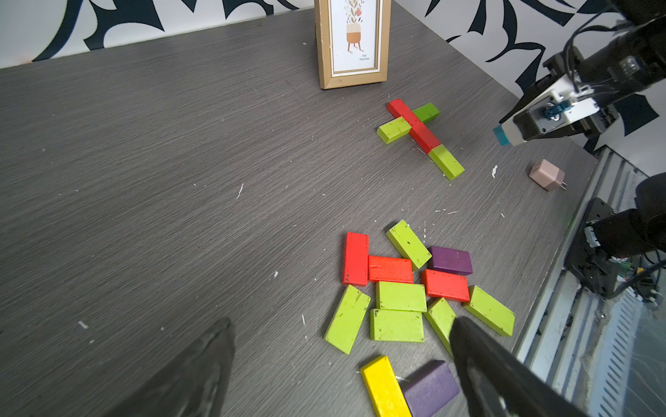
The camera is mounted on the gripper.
- the spot at (389, 294) z distance from camera: 27 cm.
- viewer distance to the spot at (192, 305): 24 cm.
- foreground pick, the spot at (506, 200) vs the spot at (218, 262): The spot at (218, 262).
- the spot at (585, 353) camera range: 31 cm.
- camera depth of the spot at (602, 204): 44 cm.
- Euclidean the spot at (192, 305)–the spot at (80, 301): 10 cm.
- the spot at (80, 301) depth value: 23 cm.
